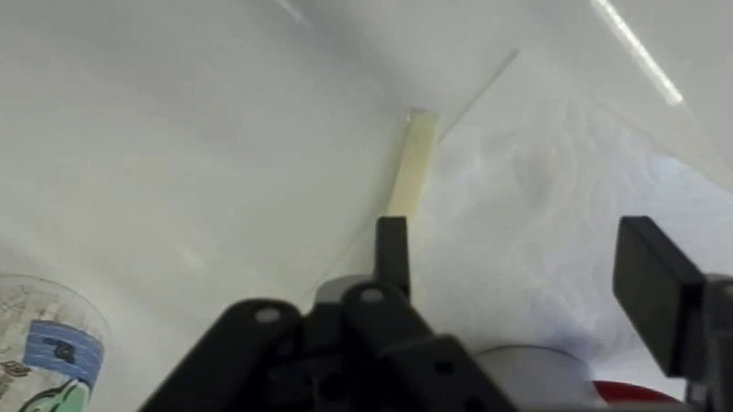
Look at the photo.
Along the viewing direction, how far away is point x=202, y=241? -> I'd say 271 millimetres.
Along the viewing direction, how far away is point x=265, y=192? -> I'd say 252 millimetres.
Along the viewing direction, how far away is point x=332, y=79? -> I'd say 218 millimetres.
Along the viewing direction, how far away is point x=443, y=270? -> I'd say 268 millimetres.
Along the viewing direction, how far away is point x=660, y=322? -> I'd say 139 millimetres.
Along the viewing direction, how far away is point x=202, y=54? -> I'd say 218 millimetres.
